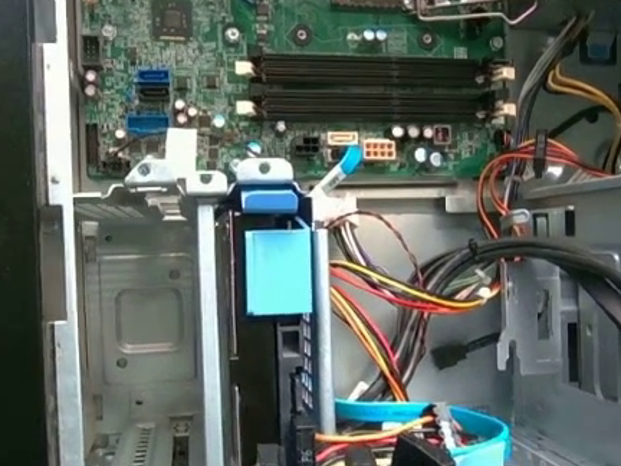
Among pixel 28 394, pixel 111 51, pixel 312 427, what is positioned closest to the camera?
pixel 28 394

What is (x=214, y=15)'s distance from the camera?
30.9 cm

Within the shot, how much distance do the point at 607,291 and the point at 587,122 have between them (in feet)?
0.506

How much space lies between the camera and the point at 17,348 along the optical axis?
0.142m

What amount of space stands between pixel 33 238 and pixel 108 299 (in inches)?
6.83

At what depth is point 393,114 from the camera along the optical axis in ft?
1.062

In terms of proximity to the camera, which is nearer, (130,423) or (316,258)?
(316,258)

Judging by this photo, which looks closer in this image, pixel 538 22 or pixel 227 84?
pixel 227 84

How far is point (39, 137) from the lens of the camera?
0.484ft

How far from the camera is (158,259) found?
0.314 meters

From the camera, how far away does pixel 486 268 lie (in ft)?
1.009

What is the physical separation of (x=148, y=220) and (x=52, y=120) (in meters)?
0.162

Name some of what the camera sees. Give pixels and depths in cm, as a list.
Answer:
- disk [278, 373]: 17.8 cm

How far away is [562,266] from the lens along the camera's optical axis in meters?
0.275

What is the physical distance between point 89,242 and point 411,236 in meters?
0.186

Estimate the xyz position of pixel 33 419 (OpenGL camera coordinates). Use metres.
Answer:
(-0.072, -0.049, -0.143)

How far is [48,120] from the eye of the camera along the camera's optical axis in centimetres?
15.2

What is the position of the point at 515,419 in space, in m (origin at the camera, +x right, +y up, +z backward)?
(0.124, -0.113, -0.346)
